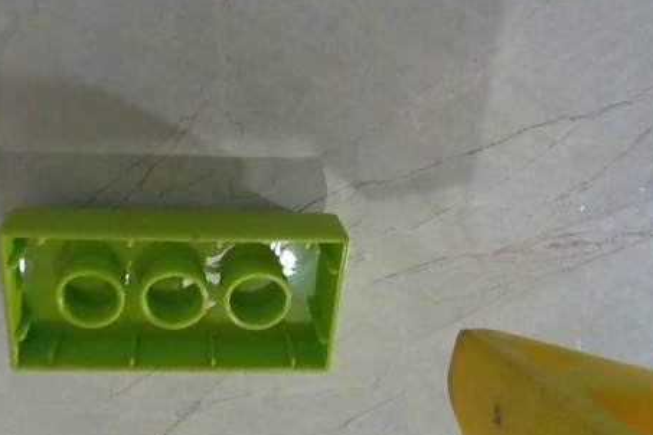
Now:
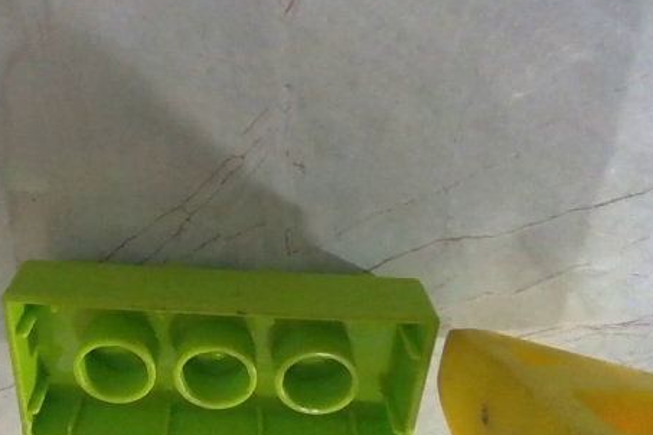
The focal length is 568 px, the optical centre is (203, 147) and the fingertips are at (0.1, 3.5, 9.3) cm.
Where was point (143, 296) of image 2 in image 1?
[113, 229]
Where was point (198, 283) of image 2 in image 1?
[158, 220]
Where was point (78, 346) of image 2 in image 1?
[58, 278]
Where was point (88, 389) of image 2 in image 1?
[67, 316]
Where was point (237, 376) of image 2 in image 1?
[192, 303]
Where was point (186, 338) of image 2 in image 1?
[149, 271]
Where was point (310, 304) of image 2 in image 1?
[250, 231]
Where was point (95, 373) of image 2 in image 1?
[73, 305]
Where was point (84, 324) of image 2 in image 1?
[63, 262]
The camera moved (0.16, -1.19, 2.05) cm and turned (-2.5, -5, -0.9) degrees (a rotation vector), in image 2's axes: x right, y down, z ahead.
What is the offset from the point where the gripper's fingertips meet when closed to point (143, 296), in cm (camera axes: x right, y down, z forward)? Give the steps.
Same point in image 1: (113, 229)
Lens distortion: small
With the camera's turn undone = (113, 229) rotated by (2.5, 5, 0.9) degrees = (163, 202)
Shift in y = 202 - 296 = -94 px
Pixels from centre = 202 - 147 = 55 px
Depth = (focal length × move down - pixels from centre × move ahead) / shift = (568 × (-1.19) - 55 × 2.05) / (-94) = (-675.92 - 112.75) / (-94) = -788.67 / (-94) = 8.4 cm
Right of the camera = (x - centre x) × depth / focal length = (143 - 203) × 8.4 / 568 = -0.9 cm
Down from the camera = (y - centre y) × depth / focal length = (296 - 147) × 8.4 / 568 = 2.2 cm
From the fingertips = (right, down, depth) - fingertips = (-0.9, 2.2, 8.4) - (0.1, 3.5, 9.3) = (-1.0, -1.3, -0.9) cm
Between the fingers? maybe
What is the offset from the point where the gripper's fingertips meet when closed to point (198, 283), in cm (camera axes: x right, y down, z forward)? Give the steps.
Same point in image 1: (158, 220)
Lens distortion: small
With the camera's turn undone = (158, 220) rotated by (2.5, 5, 0.9) degrees = (207, 194)
Shift in y = 194 - 283 = -89 px
Pixels from centre = 194 - 147 = 47 px
Depth = (focal length × move down - pixels from centre × move ahead) / shift = (568 × (-1.19) - 47 × 2.05) / (-89) = (-675.92 - 96.35) / (-89) = -772.27 / (-89) = 8.7 cm
Right of the camera = (x - centre x) × depth / focal length = (198 - 203) × 8.7 / 568 = -0.1 cm
Down from the camera = (y - centre y) × depth / focal length = (283 - 147) × 8.7 / 568 = 2.1 cm
From the fingertips = (right, down, depth) - fingertips = (-0.1, 2.1, 8.7) - (0.1, 3.5, 9.3) = (-0.2, -1.4, -0.6) cm
Between the fingers? maybe
